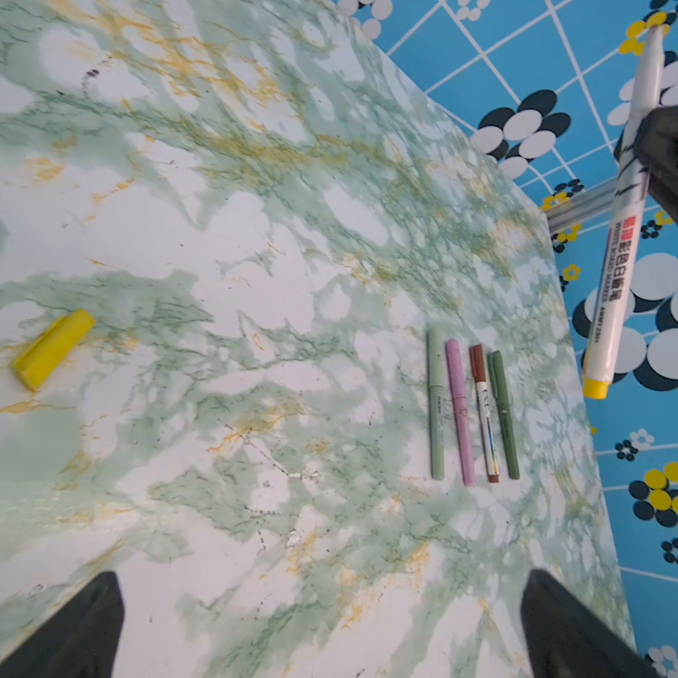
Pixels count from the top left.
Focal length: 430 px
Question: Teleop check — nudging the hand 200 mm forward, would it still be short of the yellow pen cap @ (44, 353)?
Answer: No

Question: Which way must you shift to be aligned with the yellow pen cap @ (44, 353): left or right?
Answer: Left

